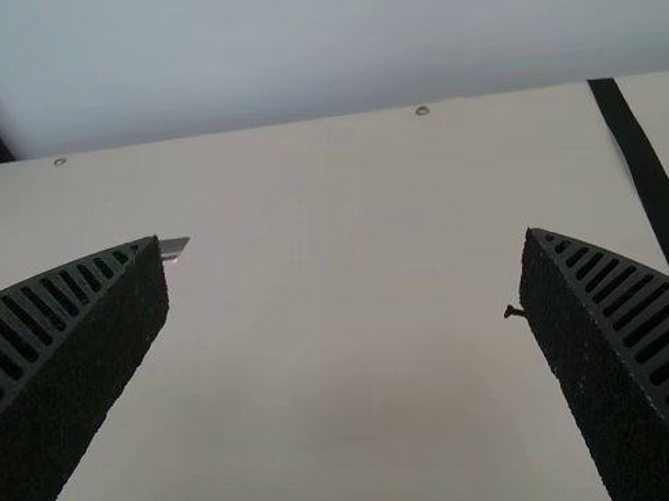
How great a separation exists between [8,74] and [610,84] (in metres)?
0.691

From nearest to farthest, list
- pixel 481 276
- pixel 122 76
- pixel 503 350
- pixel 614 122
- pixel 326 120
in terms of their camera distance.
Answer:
pixel 503 350, pixel 481 276, pixel 614 122, pixel 326 120, pixel 122 76

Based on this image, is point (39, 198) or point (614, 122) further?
point (39, 198)

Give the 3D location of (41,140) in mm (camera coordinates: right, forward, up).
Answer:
(-385, 740, 145)

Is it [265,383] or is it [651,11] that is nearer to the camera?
[265,383]

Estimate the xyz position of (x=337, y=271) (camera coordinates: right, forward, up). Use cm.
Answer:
(0.3, 38.1, -1.4)

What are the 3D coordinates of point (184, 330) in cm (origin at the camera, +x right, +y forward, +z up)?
(-10.0, 37.2, -5.4)

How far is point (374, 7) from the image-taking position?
1.863ft

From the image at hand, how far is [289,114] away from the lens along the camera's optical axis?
653mm

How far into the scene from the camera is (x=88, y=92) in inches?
27.06

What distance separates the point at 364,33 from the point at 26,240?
397 millimetres

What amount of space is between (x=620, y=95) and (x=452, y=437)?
0.383m

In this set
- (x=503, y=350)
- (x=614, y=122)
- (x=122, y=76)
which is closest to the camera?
(x=503, y=350)

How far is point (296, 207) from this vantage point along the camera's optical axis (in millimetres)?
459

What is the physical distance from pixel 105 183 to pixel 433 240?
37.6cm

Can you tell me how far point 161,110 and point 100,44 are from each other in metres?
0.095

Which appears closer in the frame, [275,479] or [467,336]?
[275,479]

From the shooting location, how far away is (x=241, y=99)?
2.152 feet

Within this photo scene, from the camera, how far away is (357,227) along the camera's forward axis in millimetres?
417

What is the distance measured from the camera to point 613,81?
50.2 centimetres

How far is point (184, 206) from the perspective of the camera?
19.87 inches

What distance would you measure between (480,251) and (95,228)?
35.3 centimetres

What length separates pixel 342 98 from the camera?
2.065ft
